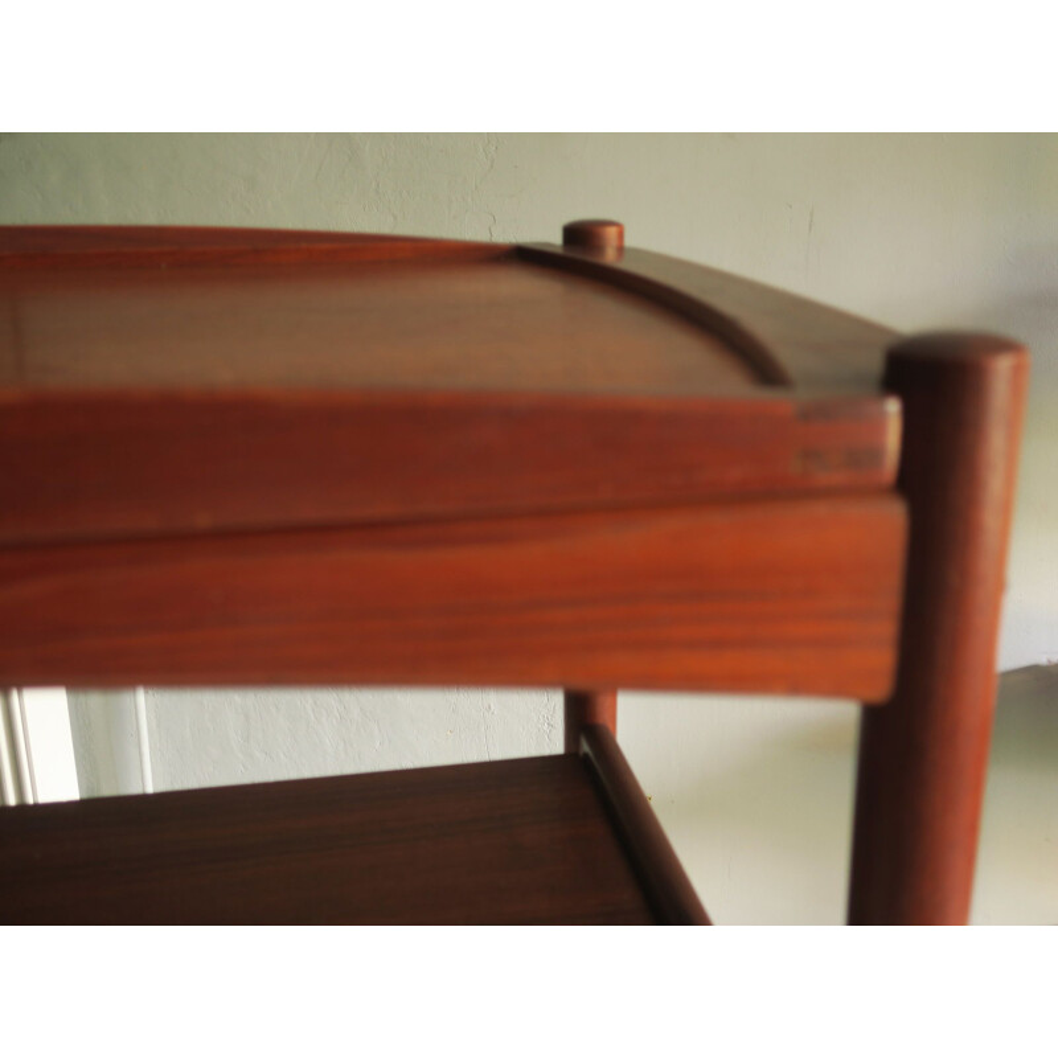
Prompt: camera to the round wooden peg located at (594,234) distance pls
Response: It's about 39.4 in away.

